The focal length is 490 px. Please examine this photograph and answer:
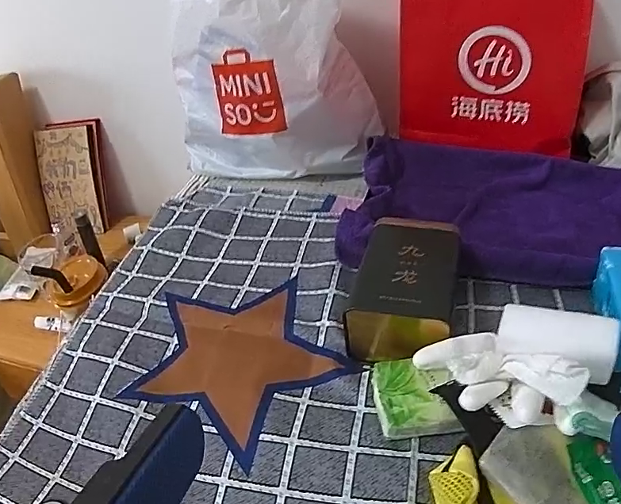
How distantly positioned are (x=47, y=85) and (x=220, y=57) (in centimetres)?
52.8

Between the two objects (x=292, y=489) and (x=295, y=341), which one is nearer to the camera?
(x=292, y=489)

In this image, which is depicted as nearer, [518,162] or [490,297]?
[490,297]

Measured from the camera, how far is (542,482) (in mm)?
247

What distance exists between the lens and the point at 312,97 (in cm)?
51.7

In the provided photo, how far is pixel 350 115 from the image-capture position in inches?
22.19

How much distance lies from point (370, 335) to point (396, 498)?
12.4 centimetres

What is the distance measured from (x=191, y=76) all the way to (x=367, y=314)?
385 mm

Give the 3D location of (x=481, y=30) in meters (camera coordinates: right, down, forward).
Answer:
(0.185, -0.259, 0.495)

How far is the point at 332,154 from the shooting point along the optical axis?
58.4 centimetres

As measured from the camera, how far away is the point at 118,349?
407 millimetres

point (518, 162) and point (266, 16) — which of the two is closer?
point (266, 16)

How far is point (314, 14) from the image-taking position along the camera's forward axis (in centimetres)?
47.2

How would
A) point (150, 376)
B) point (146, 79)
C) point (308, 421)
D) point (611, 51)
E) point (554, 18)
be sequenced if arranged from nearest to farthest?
point (308, 421), point (150, 376), point (554, 18), point (611, 51), point (146, 79)

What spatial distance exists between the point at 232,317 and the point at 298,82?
25.5cm

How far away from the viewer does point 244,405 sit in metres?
0.359

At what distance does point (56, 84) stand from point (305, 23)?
1.962 feet

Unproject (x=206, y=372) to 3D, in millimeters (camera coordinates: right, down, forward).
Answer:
(-88, 97, 388)

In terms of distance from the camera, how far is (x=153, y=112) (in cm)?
80.6

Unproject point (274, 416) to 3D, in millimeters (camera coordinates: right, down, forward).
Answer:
(-30, 121, 349)

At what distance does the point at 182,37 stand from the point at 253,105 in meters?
0.128

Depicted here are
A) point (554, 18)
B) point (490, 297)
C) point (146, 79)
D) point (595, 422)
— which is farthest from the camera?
point (146, 79)

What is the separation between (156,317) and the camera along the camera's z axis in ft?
1.445
